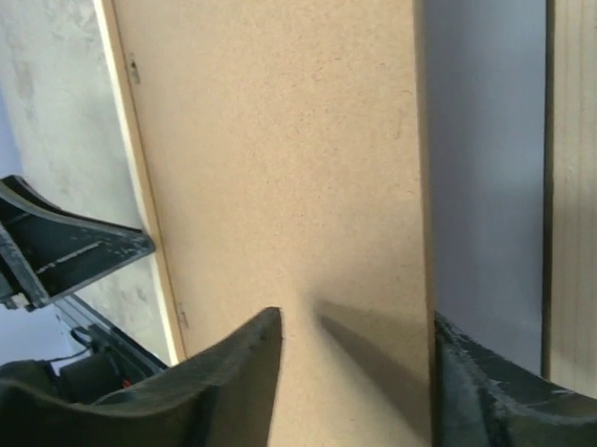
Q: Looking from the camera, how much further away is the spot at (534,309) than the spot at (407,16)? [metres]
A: 0.059
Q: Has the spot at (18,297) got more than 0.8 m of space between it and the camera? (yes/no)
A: no
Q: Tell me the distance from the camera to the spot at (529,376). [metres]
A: 0.078
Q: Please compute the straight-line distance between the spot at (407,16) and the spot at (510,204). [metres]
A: 0.088
